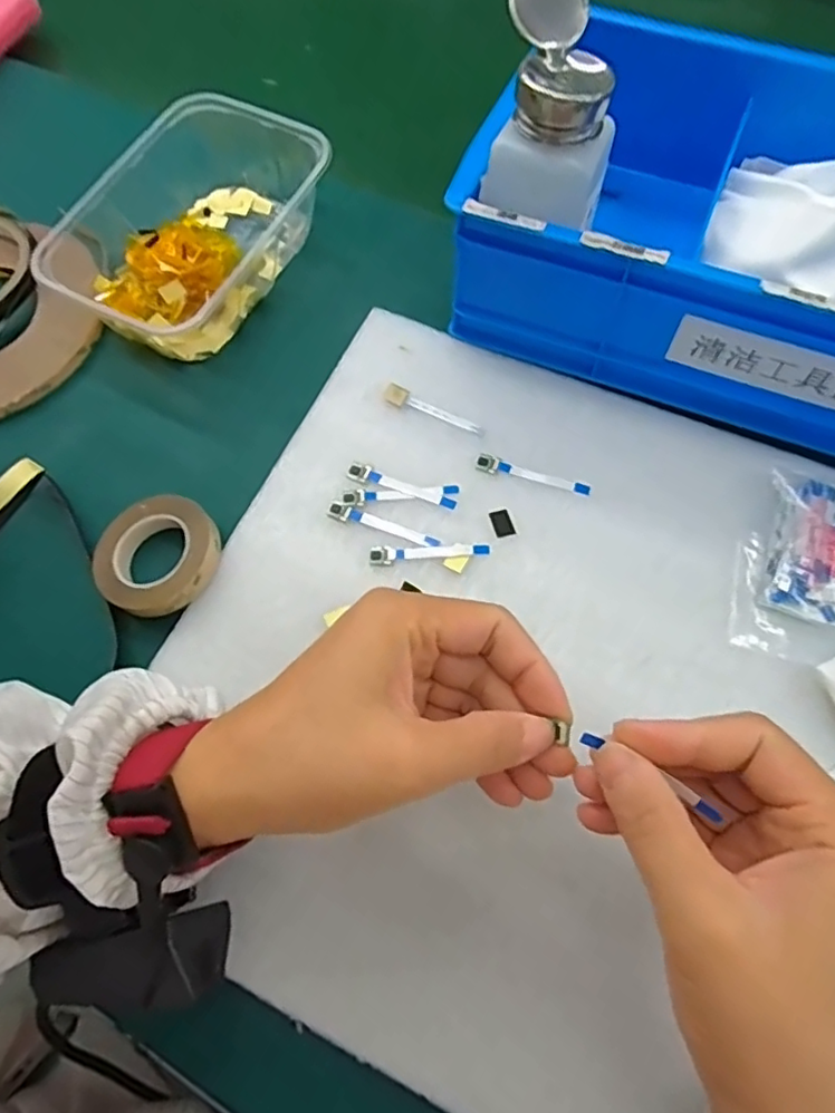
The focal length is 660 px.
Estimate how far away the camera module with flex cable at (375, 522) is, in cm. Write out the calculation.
Edges: (329, 507), (440, 544)
True span: about 5.9 cm
Span in the image = sqrt((440 - 329)^2 + (544 - 507)^2) = 117 px
Distance from the camera = focal length * true span / span in the image = 660 * 5.9 / 117 = 33.3 cm
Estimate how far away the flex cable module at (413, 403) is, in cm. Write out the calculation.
Edges: (386, 387), (481, 435)
True span: about 5.8 cm
Span in the image = sqrt((481 - 386)^2 + (435 - 387)^2) = 106 px
Distance from the camera = focal length * true span / span in the image = 660 * 5.8 / 106 = 36.1 cm
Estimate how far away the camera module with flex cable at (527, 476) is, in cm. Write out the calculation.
Edges: (476, 460), (589, 494)
True span: about 6.2 cm
Span in the image = sqrt((589 - 476)^2 + (494 - 460)^2) = 118 px
Distance from the camera = focal length * true span / span in the image = 660 * 6.2 / 118 = 34.7 cm
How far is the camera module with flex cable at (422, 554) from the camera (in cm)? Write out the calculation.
Edges: (369, 557), (490, 552)
True span: about 6.0 cm
Span in the image = sqrt((490 - 369)^2 + (557 - 552)^2) = 121 px
Distance from the camera = focal length * true span / span in the image = 660 * 6.0 / 121 = 32.7 cm
